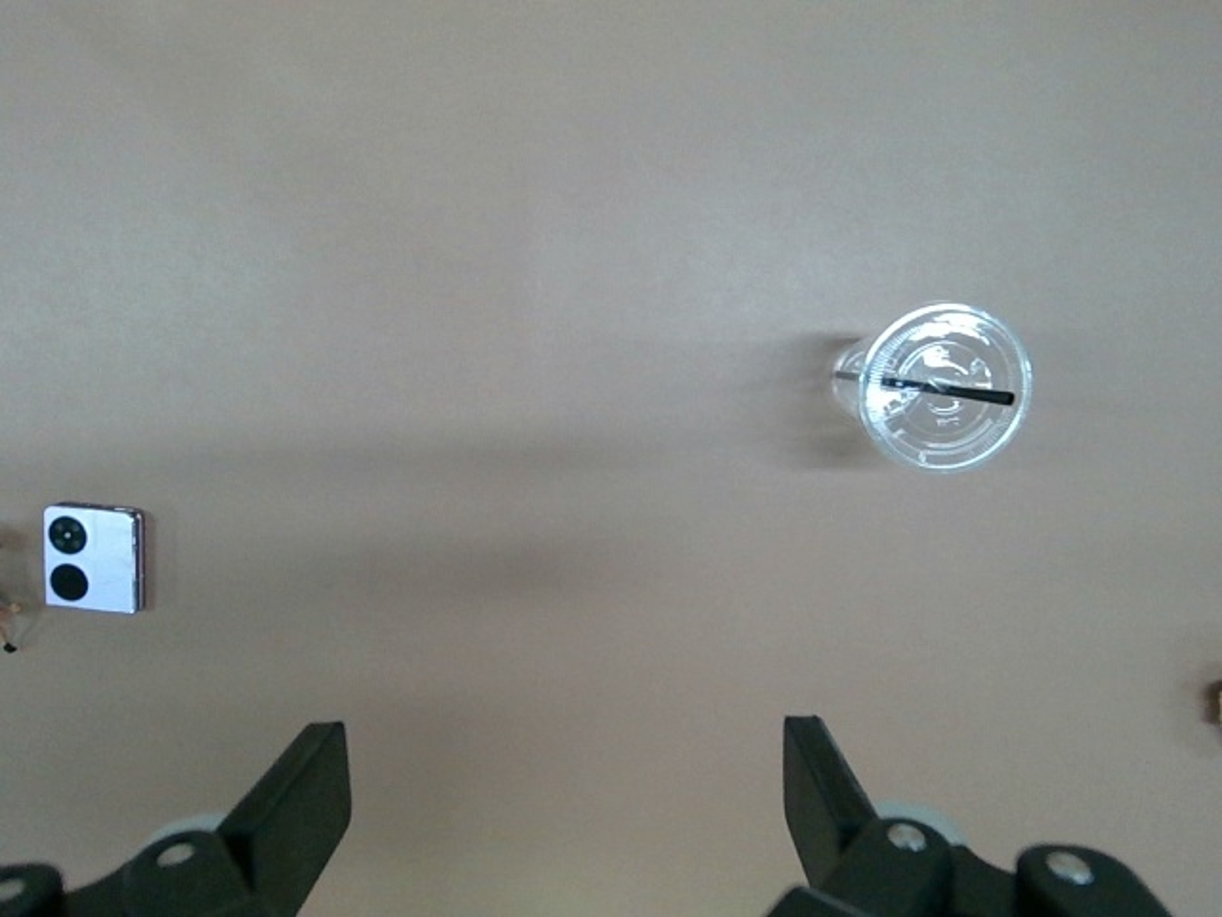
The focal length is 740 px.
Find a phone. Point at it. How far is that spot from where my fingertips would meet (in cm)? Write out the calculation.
Where the fingertips would meet: at (566, 730), depth: about 16.4 cm
Phone: at (90, 543), depth: about 59.1 cm
Ahead = object depth - fingertip depth = 59.1 - 16.4 = 42.7 cm
Right of the fingertips: about -41.3 cm
Down from the fingertips: about 0.7 cm
Total distance = sqrt(ahead^2 + right^2 + down^2) = sqrt(42.7^2 + (-41.3)^2 + 0.7^2) = 59.4 cm
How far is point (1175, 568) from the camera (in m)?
0.570
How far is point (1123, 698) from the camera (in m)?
0.588
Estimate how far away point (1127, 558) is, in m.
0.571
